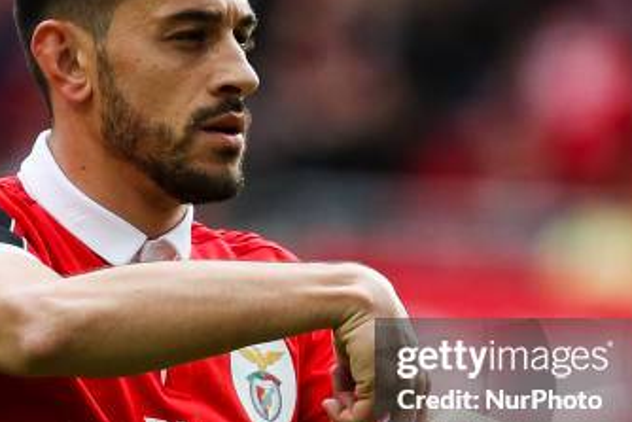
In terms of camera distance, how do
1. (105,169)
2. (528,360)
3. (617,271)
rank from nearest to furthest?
1. (528,360)
2. (105,169)
3. (617,271)

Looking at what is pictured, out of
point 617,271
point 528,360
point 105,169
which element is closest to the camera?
point 528,360

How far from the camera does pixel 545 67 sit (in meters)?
22.5

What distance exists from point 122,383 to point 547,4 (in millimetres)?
16347

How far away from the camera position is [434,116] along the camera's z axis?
22.3 metres

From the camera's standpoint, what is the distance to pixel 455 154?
72.8 feet

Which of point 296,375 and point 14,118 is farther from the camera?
point 14,118

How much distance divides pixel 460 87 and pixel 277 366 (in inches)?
588

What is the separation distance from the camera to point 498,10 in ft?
75.9

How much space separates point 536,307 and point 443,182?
277 centimetres

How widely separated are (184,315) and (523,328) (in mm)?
609

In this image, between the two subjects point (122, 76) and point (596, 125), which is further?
point (596, 125)

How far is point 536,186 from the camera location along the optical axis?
21.0 m

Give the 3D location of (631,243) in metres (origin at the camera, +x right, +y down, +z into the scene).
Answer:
(1.42, 0.14, 19.97)

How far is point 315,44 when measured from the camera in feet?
73.0

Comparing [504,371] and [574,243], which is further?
[574,243]

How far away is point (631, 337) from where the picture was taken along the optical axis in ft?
20.8

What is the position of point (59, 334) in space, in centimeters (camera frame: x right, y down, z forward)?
(-34, 16, 594)

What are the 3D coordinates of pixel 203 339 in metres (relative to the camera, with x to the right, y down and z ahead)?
(-0.15, 0.17, 5.92)

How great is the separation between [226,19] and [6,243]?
93 centimetres

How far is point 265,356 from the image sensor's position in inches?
301

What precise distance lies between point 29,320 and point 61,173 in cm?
152

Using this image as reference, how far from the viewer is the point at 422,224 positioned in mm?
19756
